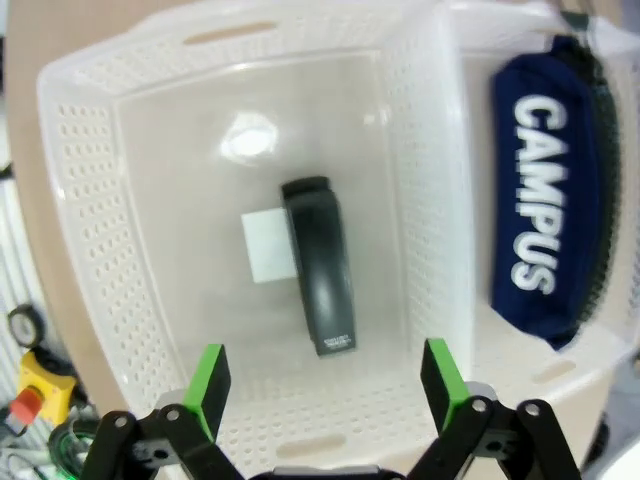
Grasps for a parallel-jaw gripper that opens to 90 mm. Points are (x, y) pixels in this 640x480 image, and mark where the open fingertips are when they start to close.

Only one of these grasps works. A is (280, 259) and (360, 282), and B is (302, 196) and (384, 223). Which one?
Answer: A

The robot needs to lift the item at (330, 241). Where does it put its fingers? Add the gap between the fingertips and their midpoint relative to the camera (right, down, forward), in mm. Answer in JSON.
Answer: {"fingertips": [[283, 279], [359, 264]], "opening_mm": 51, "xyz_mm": [1, 17, 237]}

